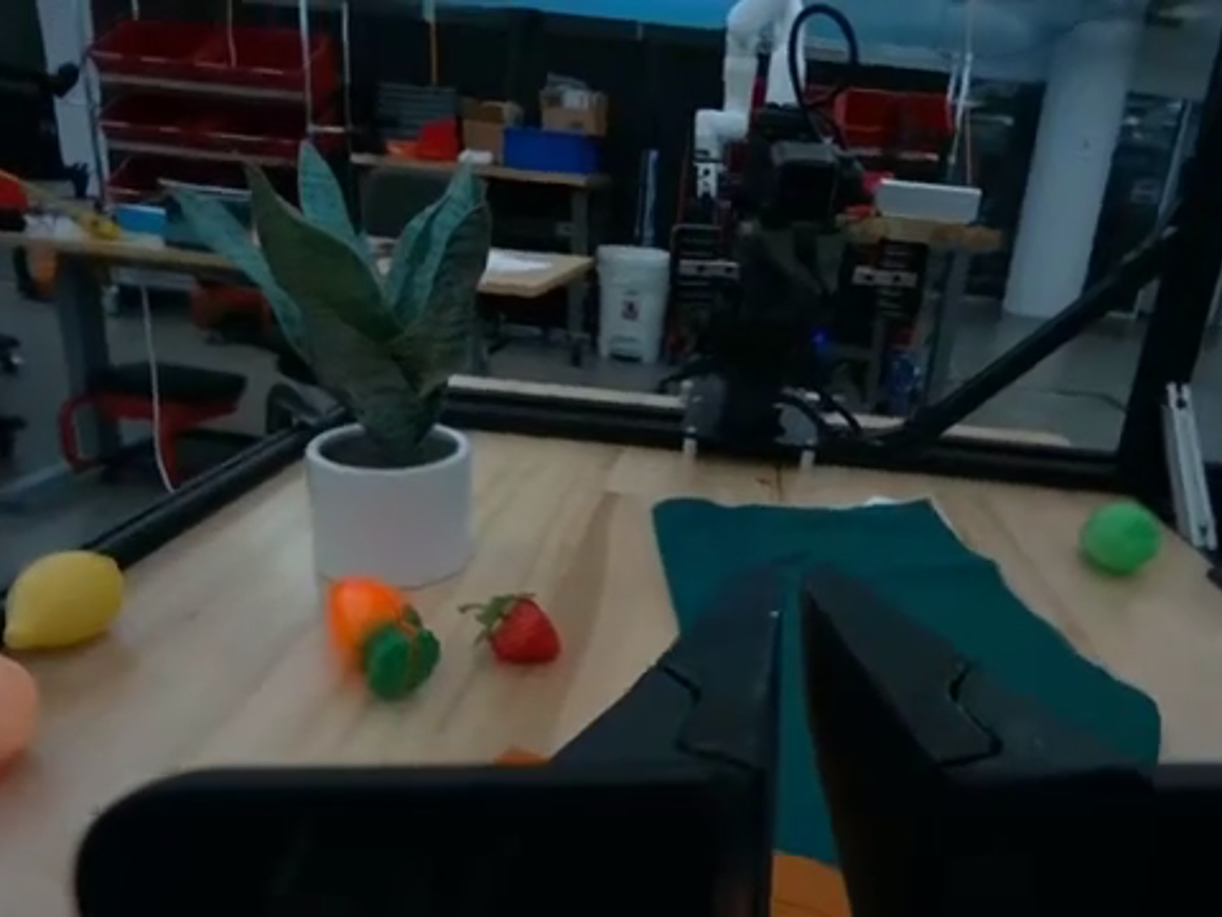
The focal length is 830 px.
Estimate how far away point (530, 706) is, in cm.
39.4
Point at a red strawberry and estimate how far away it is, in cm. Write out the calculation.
Pixel: (520, 632)
Edge pixels: (494, 596), (536, 662)
Size in the image = sqrt((536 - 494)^2 + (662 - 596)^2) = 78 px
True size: about 4.1 cm
Distance from the camera = focal length * true size / size in the image = 830 * 4.1 / 78 = 43.6 cm
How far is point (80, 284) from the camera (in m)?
2.541
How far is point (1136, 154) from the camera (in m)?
4.817
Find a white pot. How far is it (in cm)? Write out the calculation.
Pixel: (390, 513)
Edge pixels: (311, 506), (469, 506)
Size in the image = 469 - 311 = 158 px
True size: about 8.8 cm
Distance from the camera = focal length * true size / size in the image = 830 * 8.8 / 158 = 46.2 cm
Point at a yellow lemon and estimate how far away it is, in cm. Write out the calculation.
Pixel: (62, 607)
Edge pixels: (64, 554), (64, 645)
Size in the image = 645 - 554 = 91 px
True size: about 4.5 cm
Distance from the camera = focal length * true size / size in the image = 830 * 4.5 / 91 = 41.0 cm
